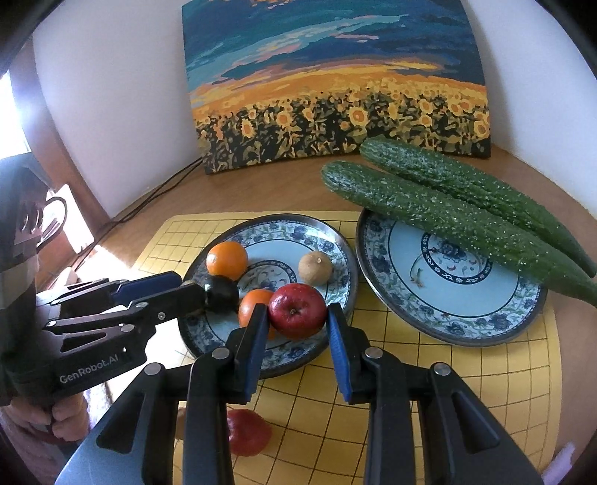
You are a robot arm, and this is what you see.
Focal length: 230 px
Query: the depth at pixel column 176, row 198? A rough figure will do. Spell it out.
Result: three hundred fifty-seven millimetres
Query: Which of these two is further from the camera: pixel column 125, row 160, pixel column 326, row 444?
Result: pixel column 125, row 160
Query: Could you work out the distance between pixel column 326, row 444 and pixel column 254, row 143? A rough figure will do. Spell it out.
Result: three hundred eighty millimetres
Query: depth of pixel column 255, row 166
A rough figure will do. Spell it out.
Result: three hundred fifty-seven millimetres
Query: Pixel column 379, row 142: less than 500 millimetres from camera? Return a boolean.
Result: true
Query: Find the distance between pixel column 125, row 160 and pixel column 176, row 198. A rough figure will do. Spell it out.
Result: one hundred ninety-four millimetres
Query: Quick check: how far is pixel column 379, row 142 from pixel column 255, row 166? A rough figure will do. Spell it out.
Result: two hundred twenty-three millimetres
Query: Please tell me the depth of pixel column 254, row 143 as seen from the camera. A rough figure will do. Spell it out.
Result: three hundred thirty-four millimetres
